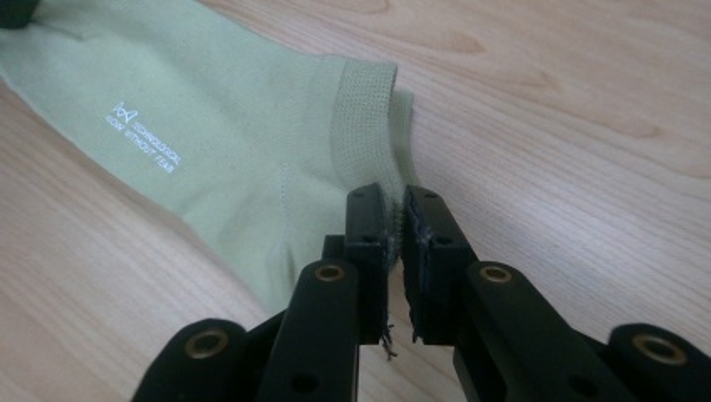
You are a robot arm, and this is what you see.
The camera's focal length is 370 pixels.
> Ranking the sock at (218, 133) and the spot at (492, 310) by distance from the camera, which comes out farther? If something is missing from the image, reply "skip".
The sock at (218, 133)
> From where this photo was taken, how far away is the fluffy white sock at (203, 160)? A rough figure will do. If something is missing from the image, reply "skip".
skip
